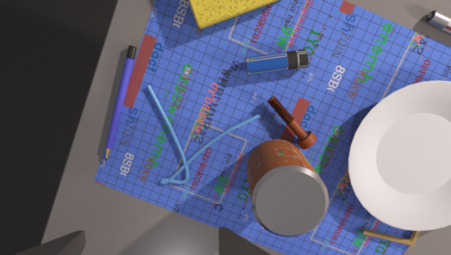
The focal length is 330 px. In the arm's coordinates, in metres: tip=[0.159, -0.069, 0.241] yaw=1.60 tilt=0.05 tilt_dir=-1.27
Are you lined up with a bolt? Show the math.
Bolt: at (293, 125)
Going straight down, the gripper lands at: (199, 129)
Gap right in the picture ≈ 0.112 m
Gap up in the picture ≈ 0.008 m
Picture right, in the arm's axes = (cos(yaw), sin(yaw)) = (cos(1.60), sin(1.60)) = (-0.029, 1.000)
Picture up, in the arm's axes = (-sin(yaw), cos(yaw)) = (-1.000, -0.029)
Move = gap right × picture right + gap up × picture up = 0.112 × (-0.029, 1.000) + 0.008 × (-1.000, -0.029) = (-0.011, 0.112) m
New position = tip + move = (0.159, -0.069) + (-0.011, 0.112) = (0.148, 0.043) m
Distance to move = √((-0.011)² + 0.112²) = 0.113 m
Lined up (within 0.02 m)? 0.113 ≥ 0.02, so no
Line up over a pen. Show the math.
Pen: at (120, 99)
Going straight down, the gripper lands at: (199, 129)
Gap right in the picture ≈ -0.094 m
Gap up in the picture ≈ 0.040 m
Picture right, in the arm's axes = (cos(yaw), sin(yaw)) = (cos(1.60), sin(1.60)) = (-0.029, 1.000)
Picture up, in the arm's axes = (-sin(yaw), cos(yaw)) = (-1.000, -0.029)
Move = gap right × picture right + gap up × picture up = -0.094 × (-0.029, 1.000) + 0.040 × (-1.000, -0.029) = (-0.037, -0.095) m
New position = tip + move = (0.159, -0.069) + (-0.037, -0.095) = (0.122, -0.164) m
Distance to move = √((-0.037)² + (-0.095)²) = 0.102 m
Lined up before the move (within 0.02 m)? 0.102 ≥ 0.02, so no
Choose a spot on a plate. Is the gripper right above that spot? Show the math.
Plate: at (406, 158)
Going straight down, the gripper lands at: (199, 129)
Gap right in the picture ≈ 0.257 m
Gap up in the picture ≈ -0.039 m
Picture right, in the arm's axes = (cos(yaw), sin(yaw)) = (cos(1.60), sin(1.60)) = (-0.029, 1.000)
Picture up, in the arm's axes = (-sin(yaw), cos(yaw)) = (-1.000, -0.029)
Move = gap right × picture right + gap up × picture up = 0.257 × (-0.029, 1.000) + (-0.039) × (-1.000, -0.029) = (0.032, 0.258) m
New position = tip + move = (0.159, -0.069) + (0.032, 0.258) = (0.191, 0.189) m
Distance to move = √(0.032² + 0.258²) = 0.260 m
Lined up (within 0.02 m)? 0.260 ≥ 0.02, so no
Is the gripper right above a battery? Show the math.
Battery: at (276, 62)
Going straight down, the gripper lands at: (199, 129)
Gap right in the picture ≈ 0.091 m
Gap up in the picture ≈ 0.081 m
Picture right, in the arm's axes = (cos(yaw), sin(yaw)) = (cos(1.60), sin(1.60)) = (-0.029, 1.000)
Picture up, in the arm's axes = (-sin(yaw), cos(yaw)) = (-1.000, -0.029)
Move = gap right × picture right + gap up × picture up = 0.091 × (-0.029, 1.000) + 0.081 × (-1.000, -0.029) = (-0.084, 0.089) m
New position = tip + move = (0.159, -0.069) + (-0.084, 0.089) = (0.075, 0.020) m
Distance to move = √((-0.084)² + 0.089²) = 0.122 m
Lined up (within 0.02 m)? 0.122 ≥ 0.02, so no
